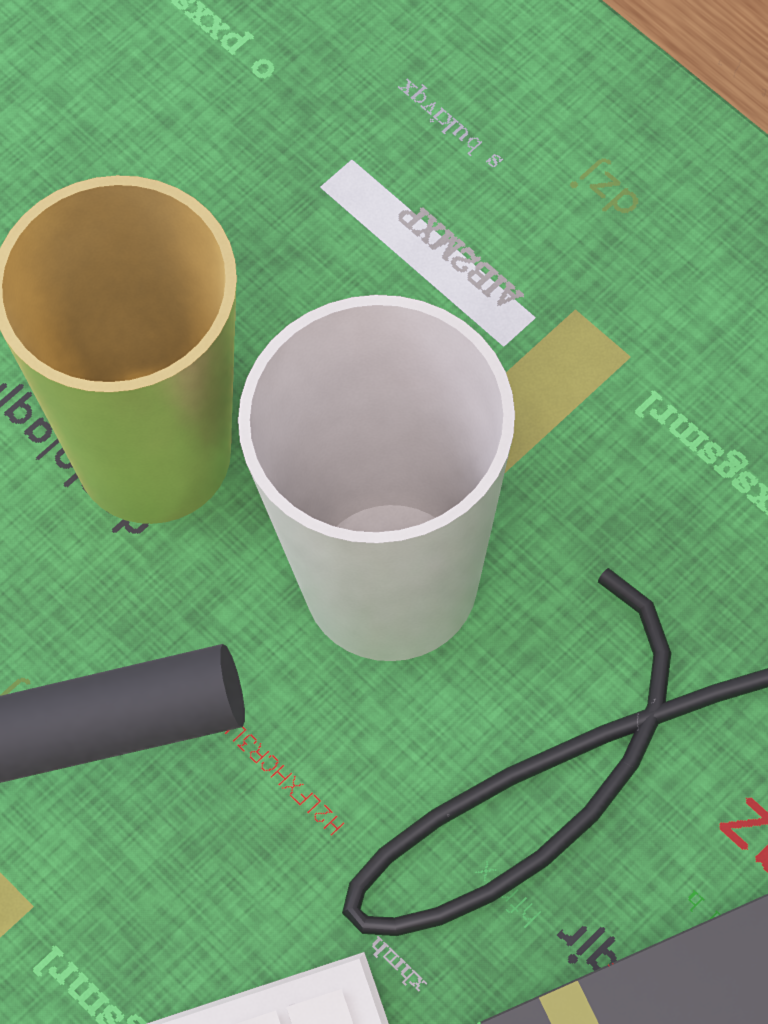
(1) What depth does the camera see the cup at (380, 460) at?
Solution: Roughly 969 millimetres
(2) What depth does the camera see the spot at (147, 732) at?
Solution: Roughly 844 millimetres
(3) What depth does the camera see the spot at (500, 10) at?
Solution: Roughly 1068 millimetres
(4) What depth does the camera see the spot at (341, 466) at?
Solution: Roughly 966 millimetres
